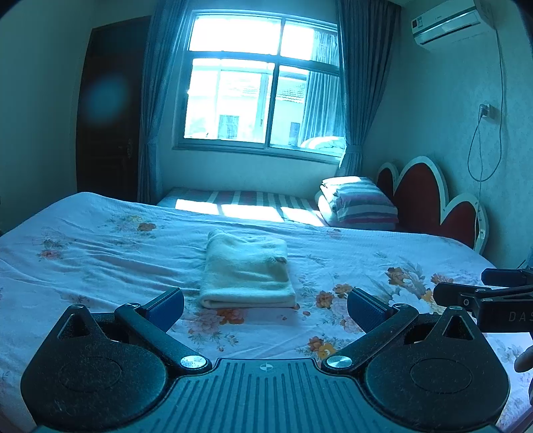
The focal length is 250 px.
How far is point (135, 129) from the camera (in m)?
1.976
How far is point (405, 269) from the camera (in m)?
0.643
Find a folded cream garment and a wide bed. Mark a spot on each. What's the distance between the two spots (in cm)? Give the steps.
Folded cream garment: at (249, 270), depth ≈ 51.7 cm
Wide bed: at (100, 252), depth ≈ 52.8 cm
Offset in the image plane ≈ 38.3 cm
Depth offset = 52.8 − 51.7 = 1.1 cm
Straight-line distance = √(offset in the image plane² + depth offset²) = √(38.3² + 1.1²) = 38.3 cm
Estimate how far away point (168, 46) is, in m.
1.616
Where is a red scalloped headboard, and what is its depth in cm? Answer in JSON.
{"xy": [429, 199], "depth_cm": 144.7}
